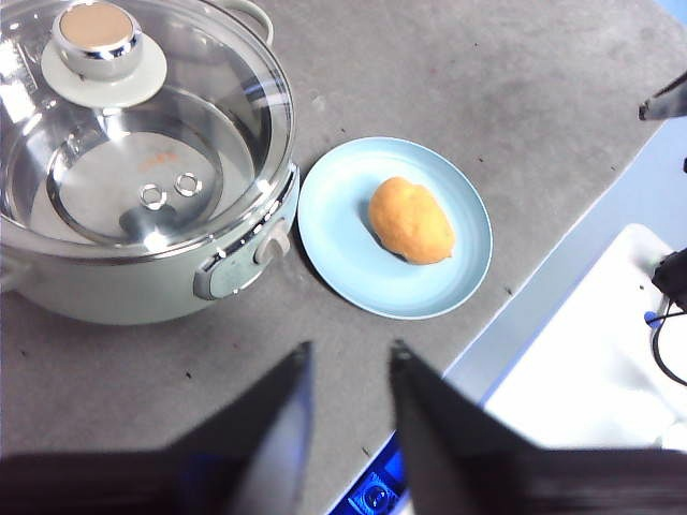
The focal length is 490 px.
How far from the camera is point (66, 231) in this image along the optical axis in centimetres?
37.7

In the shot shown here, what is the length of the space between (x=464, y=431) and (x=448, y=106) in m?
0.556

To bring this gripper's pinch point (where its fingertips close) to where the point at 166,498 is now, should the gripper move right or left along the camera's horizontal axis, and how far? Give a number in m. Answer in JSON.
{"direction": "left", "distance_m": 0.019}

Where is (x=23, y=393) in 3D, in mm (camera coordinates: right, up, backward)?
(-247, -102, -368)

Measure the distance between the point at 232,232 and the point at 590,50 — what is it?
2.039 ft

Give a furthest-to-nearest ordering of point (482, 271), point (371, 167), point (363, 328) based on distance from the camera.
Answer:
1. point (371, 167)
2. point (482, 271)
3. point (363, 328)

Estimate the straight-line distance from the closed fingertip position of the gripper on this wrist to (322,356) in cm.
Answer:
30.3

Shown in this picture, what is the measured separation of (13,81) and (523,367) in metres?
0.481

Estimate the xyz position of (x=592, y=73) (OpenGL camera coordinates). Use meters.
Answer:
(0.330, 0.253, -0.671)

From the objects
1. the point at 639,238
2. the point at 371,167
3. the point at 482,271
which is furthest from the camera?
the point at 639,238

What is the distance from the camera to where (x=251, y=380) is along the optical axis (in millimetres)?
408

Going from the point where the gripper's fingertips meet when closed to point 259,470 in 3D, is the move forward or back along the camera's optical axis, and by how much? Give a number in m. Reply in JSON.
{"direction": "back", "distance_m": 0.051}

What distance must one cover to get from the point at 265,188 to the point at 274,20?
0.338 meters

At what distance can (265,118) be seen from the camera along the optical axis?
0.382 meters

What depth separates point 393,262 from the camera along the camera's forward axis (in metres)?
0.479

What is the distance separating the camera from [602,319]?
1.653ft

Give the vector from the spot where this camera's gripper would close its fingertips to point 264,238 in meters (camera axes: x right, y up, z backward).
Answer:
(-0.063, 0.041, -0.219)

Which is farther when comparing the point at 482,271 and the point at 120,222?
the point at 482,271

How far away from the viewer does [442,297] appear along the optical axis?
0.468 m

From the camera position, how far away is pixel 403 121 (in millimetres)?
563

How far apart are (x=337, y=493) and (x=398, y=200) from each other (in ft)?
0.837

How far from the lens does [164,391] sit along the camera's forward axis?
1.280 feet

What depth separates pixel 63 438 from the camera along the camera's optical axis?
0.362 metres

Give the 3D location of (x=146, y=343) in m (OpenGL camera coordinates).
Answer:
(-0.168, -0.071, -0.402)

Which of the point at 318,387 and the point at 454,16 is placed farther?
the point at 454,16

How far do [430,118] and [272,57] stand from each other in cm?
24.9

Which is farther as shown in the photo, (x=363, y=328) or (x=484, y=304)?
(x=484, y=304)
